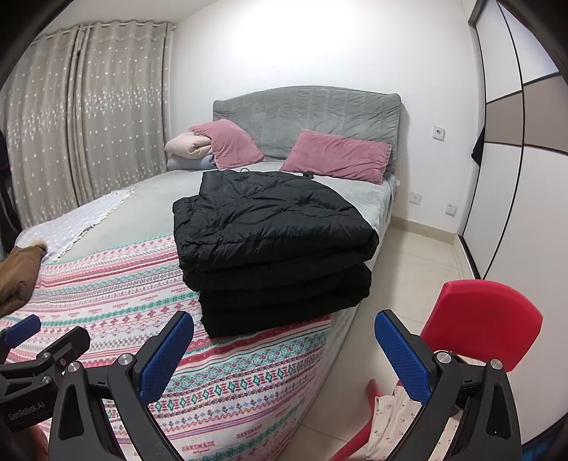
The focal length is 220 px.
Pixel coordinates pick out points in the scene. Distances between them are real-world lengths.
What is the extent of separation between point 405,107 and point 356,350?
5.583 ft

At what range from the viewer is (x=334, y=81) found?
1382 mm

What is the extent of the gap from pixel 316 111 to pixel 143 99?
86.08 inches

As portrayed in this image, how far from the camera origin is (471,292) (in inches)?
11.54

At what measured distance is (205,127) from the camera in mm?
1576

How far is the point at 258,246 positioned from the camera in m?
0.292

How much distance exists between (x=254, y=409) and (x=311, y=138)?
1.645 meters

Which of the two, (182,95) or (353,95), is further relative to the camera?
(182,95)

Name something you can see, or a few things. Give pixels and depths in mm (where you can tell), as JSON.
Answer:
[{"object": "black coat", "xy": [273, 241], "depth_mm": 296}, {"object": "tiled floor", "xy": [401, 270], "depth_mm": 1217}, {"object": "red chair", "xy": [483, 319]}, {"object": "brown jacket", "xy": [18, 277]}]

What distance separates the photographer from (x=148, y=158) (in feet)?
7.348

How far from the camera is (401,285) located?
1.097 metres

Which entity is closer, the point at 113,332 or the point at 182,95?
the point at 113,332

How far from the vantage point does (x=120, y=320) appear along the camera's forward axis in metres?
0.316

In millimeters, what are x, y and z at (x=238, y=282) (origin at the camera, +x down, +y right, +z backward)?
(45, -69, -305)

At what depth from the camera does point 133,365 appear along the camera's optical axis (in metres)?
0.062

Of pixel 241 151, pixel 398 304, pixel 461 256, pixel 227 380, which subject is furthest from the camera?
pixel 241 151

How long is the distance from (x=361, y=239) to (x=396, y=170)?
1540 mm

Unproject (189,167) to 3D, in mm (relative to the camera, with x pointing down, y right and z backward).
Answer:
(-704, -824, -1624)
